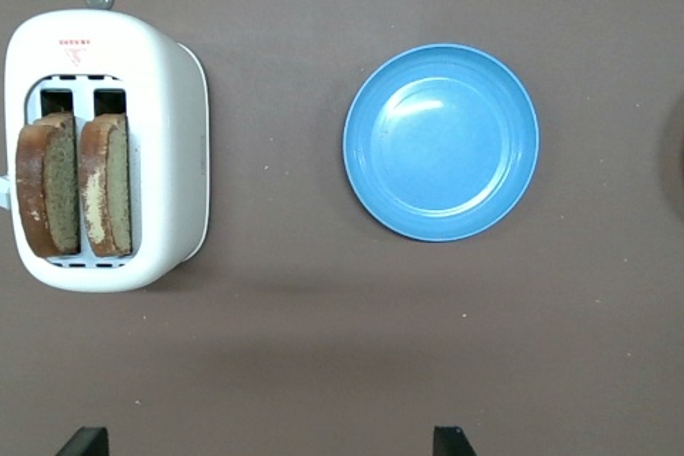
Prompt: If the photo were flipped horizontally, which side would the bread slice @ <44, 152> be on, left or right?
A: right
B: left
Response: A: right

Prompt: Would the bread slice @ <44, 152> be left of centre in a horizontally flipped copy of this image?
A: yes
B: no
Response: B: no

